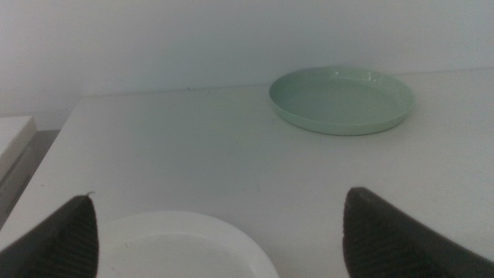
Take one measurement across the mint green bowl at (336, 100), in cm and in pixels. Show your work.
Actual size ≈ 17.9 cm
Opposite edges: (272, 100), (413, 100)
Size in the image = 413 − 272 = 141 px
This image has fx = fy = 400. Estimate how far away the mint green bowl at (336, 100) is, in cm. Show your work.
Distance = focal length × actual size / size in the image = 400 × 17.9 / 141 = 50.8 cm
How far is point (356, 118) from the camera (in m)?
0.52
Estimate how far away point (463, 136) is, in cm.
45.7
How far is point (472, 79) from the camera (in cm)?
58.4
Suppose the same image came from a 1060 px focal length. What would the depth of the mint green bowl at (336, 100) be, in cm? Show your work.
Distance = focal length × actual size / size in the image = 1060 × 17.9 / 141 = 134.6 cm
